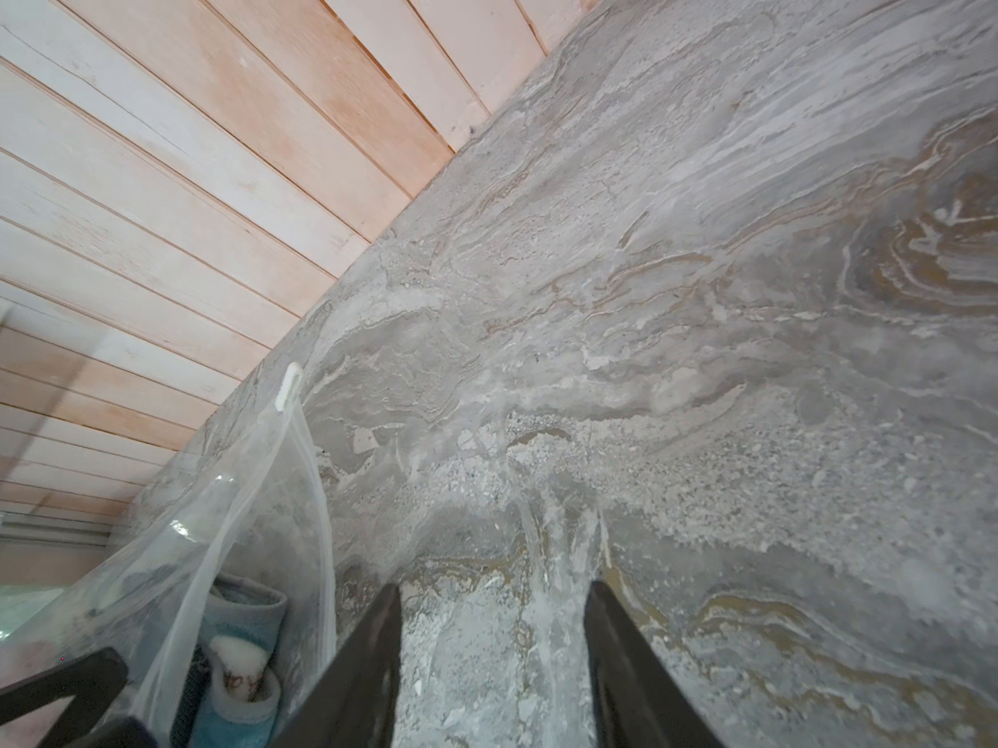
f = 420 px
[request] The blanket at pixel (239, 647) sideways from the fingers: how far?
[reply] It comes to 0.167m to the left.
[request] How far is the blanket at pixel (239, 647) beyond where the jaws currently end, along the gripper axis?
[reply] 0.103m or so.
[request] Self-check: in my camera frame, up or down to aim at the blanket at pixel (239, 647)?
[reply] Down, in its own frame.
